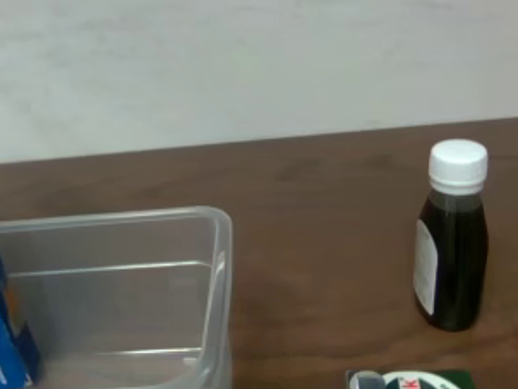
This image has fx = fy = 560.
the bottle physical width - 3.7 cm
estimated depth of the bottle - 30.9 cm
